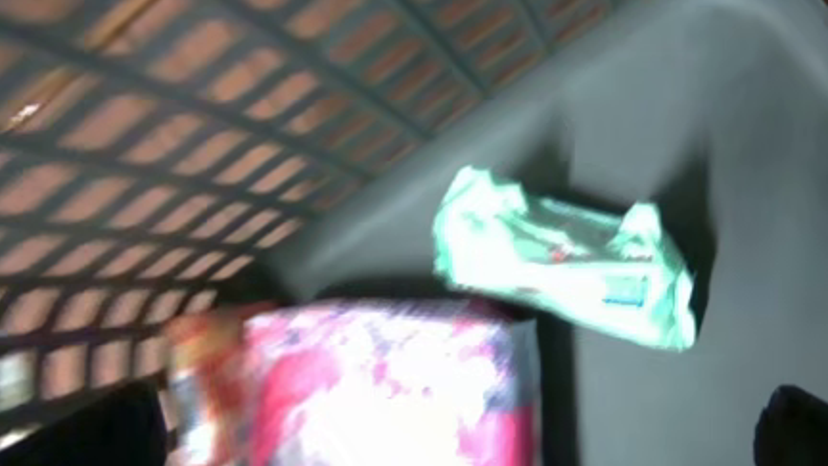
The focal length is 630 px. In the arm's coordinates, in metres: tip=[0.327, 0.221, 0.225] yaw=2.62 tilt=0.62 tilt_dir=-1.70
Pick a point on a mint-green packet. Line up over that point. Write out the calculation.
Mint-green packet: pixel (560, 257)
Spot straight below the gripper: (570, 318)
Gap right in the image ≈ 0.000 m
Gap up in the image ≈ 0.029 m
Image right, in the arm's axes = (cos(yaw), sin(yaw)) = (cos(2.62), sin(2.62)) = (-0.867, 0.498)
Image up, in the arm's axes = (-sin(yaw), cos(yaw)) = (-0.498, -0.867)
Move = gap right × image right + gap up × image up = 0.000 × (-0.867, 0.498) + 0.029 × (-0.498, -0.867) = (-0.014, -0.025) m
Target = tip + move = (0.327, 0.221) + (-0.014, -0.025) = (0.313, 0.196) m
Length of the move = √((-0.014)² + (-0.025)²) = 0.029 m
Already lined up (within 0.02 m)? 0.029 ≥ 0.02, so no
